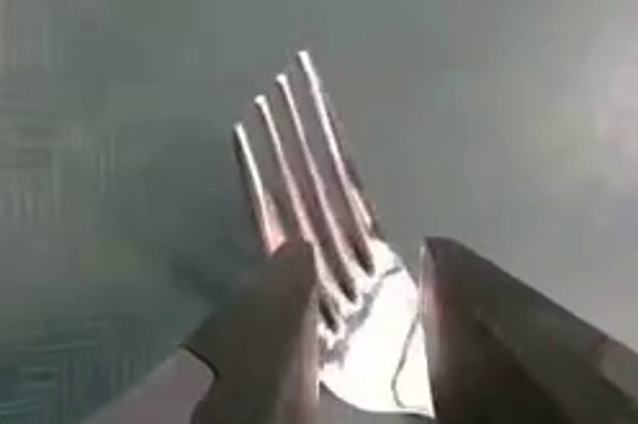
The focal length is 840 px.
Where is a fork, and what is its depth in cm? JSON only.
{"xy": [371, 337], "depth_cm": 13.8}
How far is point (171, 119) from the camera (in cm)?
12.8
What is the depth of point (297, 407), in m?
0.07
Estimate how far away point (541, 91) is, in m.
0.18
